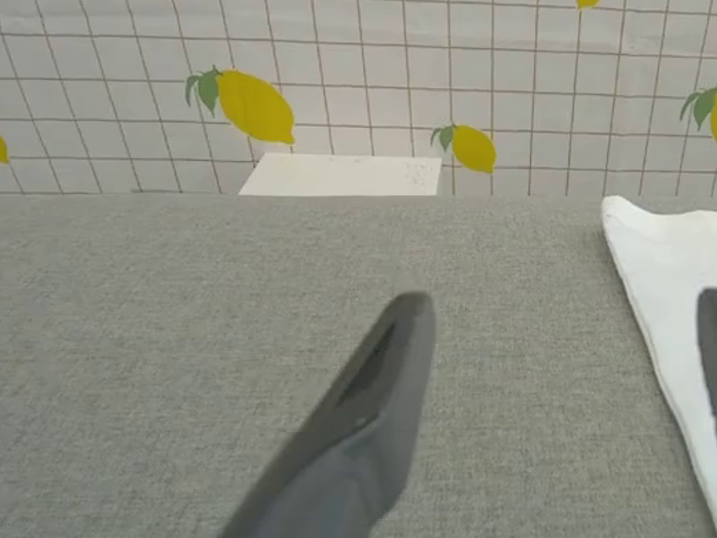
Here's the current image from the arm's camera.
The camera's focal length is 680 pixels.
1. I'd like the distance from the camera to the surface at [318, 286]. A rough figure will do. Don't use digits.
Twenty-nine centimetres.
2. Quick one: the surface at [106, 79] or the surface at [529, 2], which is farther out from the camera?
The surface at [106, 79].
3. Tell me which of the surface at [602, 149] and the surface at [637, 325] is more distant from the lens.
The surface at [602, 149].
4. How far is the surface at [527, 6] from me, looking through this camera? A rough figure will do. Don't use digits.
Seventy-four centimetres.
